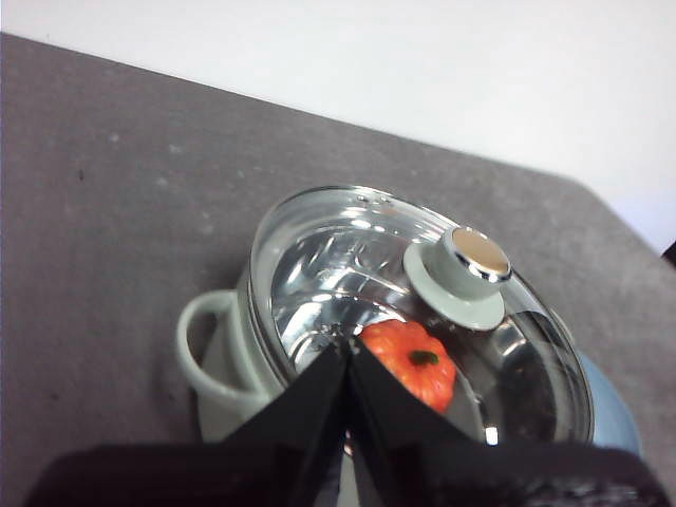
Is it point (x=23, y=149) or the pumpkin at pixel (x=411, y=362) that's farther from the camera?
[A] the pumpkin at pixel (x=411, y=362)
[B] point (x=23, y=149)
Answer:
[B]
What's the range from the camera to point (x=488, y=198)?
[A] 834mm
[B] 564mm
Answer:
[A]
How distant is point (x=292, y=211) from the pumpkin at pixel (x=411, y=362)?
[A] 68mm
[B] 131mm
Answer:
[B]
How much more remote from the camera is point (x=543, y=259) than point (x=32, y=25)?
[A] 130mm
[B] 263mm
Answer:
[A]
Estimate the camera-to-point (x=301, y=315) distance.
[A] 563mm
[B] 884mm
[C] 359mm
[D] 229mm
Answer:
[C]
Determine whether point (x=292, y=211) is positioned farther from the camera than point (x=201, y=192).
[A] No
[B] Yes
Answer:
[A]
